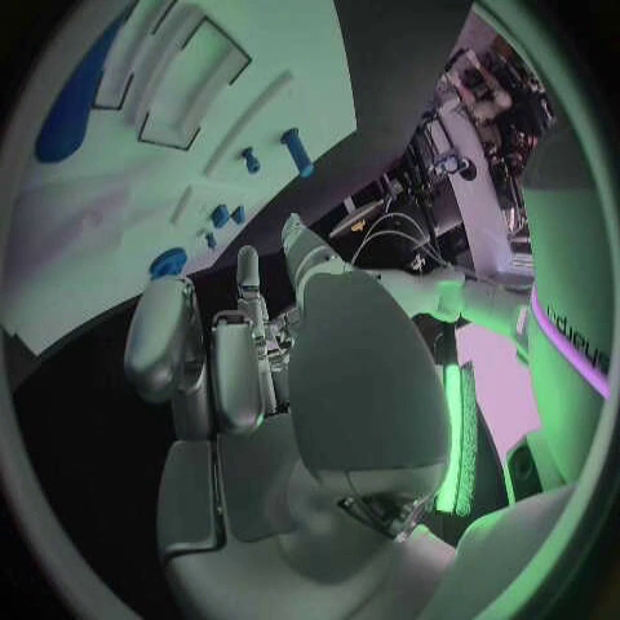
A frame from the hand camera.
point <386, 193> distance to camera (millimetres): 1117
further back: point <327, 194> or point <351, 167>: point <327, 194>
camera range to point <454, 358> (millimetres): 437
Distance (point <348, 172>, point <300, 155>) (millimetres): 282
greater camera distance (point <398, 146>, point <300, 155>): point <398, 146>
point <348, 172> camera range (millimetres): 369
